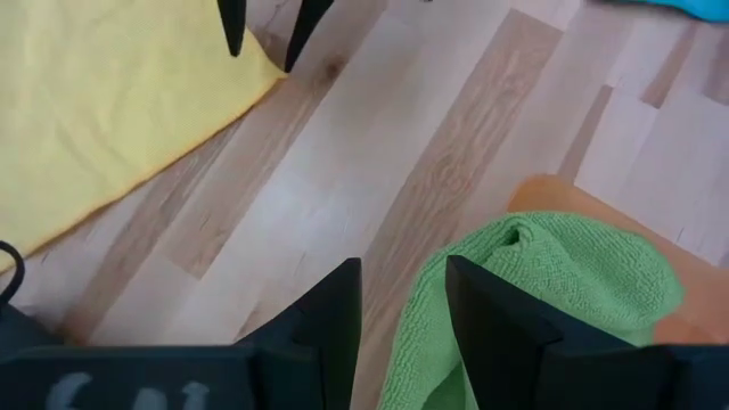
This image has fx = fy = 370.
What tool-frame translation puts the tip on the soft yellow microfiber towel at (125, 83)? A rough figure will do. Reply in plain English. 205 mm to the left, 50 mm up and 212 mm forward to reach the soft yellow microfiber towel.
